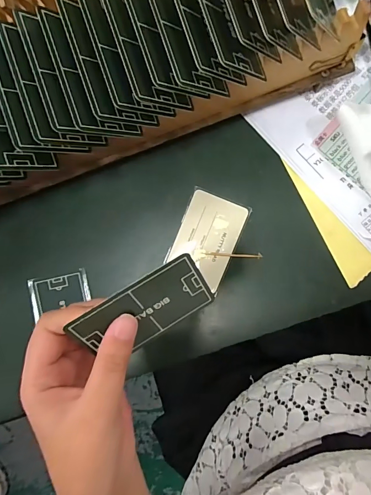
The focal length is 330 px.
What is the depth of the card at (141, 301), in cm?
21.6
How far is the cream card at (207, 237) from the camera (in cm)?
31.1
